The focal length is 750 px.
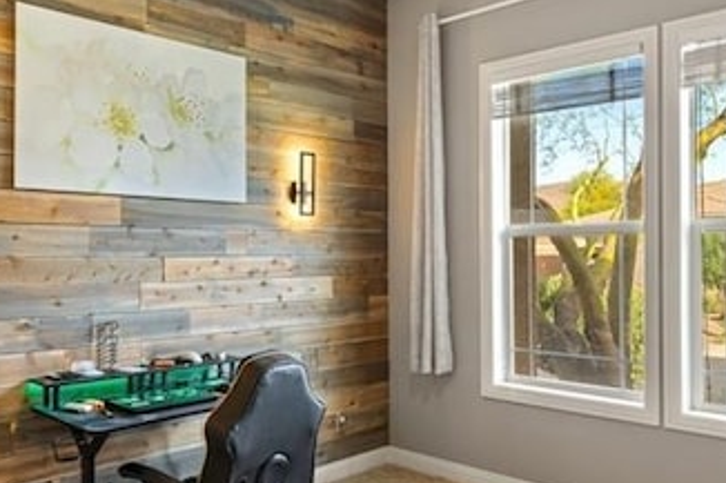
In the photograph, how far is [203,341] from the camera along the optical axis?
12.8 ft

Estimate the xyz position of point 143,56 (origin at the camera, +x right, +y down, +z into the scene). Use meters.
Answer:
(-1.06, -0.89, 3.60)

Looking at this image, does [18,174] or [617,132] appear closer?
[18,174]

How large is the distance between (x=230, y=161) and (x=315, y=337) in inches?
47.6

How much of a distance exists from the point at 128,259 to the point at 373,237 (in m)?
1.79

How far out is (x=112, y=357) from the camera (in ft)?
11.3

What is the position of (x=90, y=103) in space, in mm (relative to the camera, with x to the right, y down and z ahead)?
(-1247, -629, 3390)

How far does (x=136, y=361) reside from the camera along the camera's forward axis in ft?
11.7

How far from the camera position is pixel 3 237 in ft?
10.2

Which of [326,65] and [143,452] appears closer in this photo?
[143,452]

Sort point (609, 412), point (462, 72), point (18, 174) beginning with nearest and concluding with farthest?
point (18, 174), point (609, 412), point (462, 72)

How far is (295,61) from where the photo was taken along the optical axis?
4.38m

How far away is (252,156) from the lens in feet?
13.6

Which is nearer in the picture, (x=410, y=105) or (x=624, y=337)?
(x=624, y=337)

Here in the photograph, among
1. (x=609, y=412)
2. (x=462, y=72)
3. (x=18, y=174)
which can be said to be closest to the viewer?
(x=18, y=174)

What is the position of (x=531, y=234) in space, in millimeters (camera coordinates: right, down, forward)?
(974, -36, 4363)

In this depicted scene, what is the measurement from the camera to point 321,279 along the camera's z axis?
14.9 feet

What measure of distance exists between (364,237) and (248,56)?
54.2 inches

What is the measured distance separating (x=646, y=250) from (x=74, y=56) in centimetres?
287

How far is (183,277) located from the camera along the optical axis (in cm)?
381

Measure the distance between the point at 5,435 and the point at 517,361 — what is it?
276 centimetres

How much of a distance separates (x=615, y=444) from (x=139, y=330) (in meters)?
2.47

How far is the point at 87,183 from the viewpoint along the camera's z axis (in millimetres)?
3382
